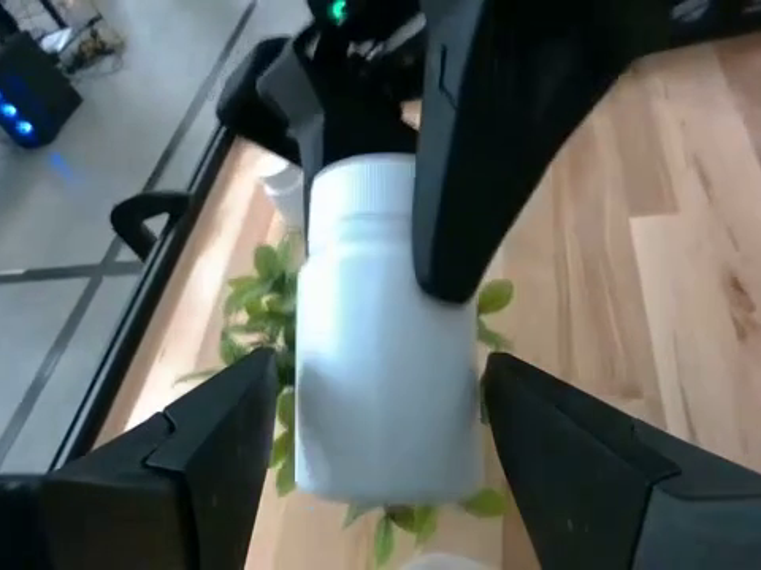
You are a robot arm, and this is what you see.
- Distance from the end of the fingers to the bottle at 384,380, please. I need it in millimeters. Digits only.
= 10
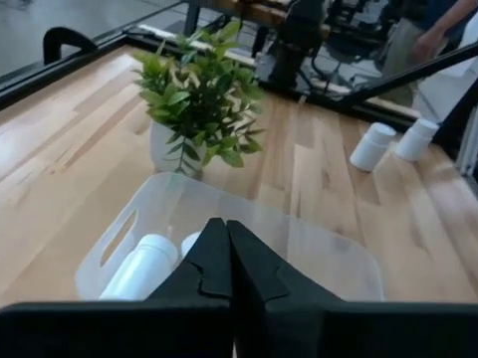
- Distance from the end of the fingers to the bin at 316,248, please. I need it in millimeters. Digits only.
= 279
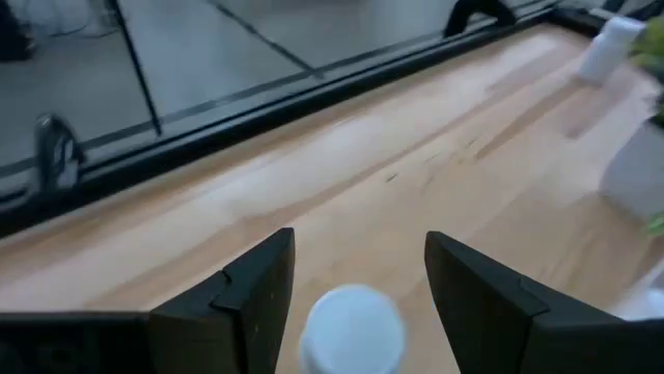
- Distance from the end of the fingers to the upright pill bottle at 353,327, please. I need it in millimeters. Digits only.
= 35
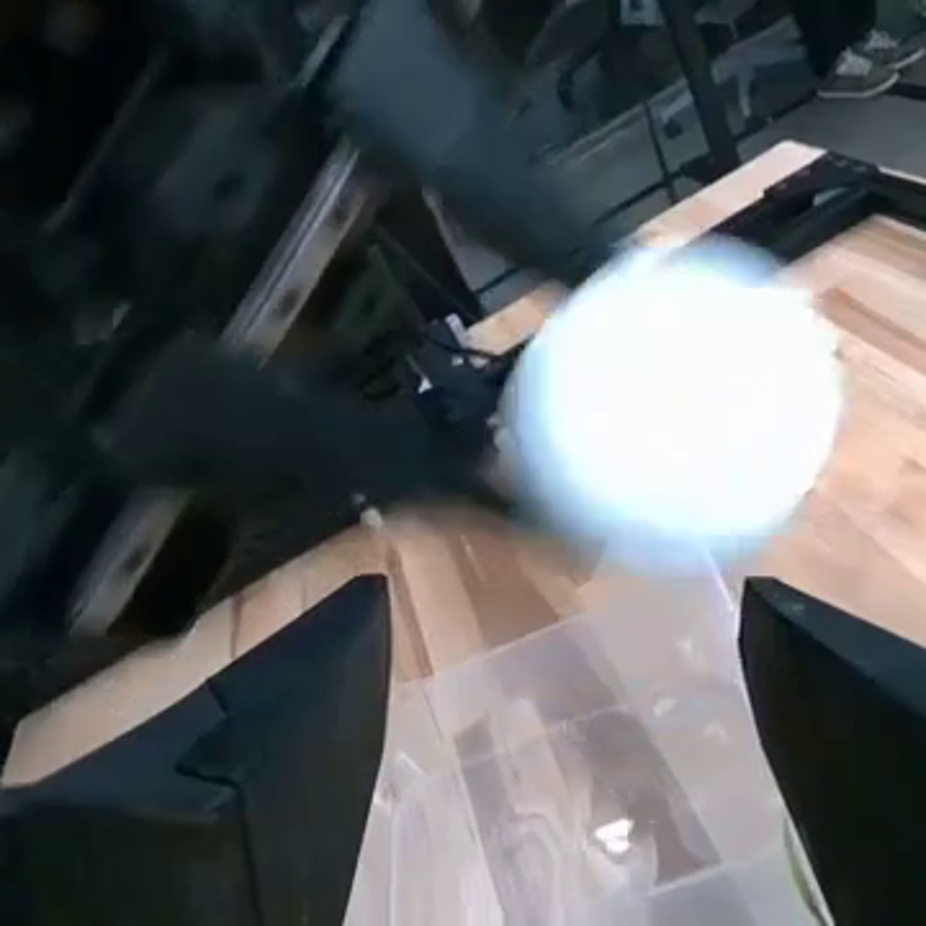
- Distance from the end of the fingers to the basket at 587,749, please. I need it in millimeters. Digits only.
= 287
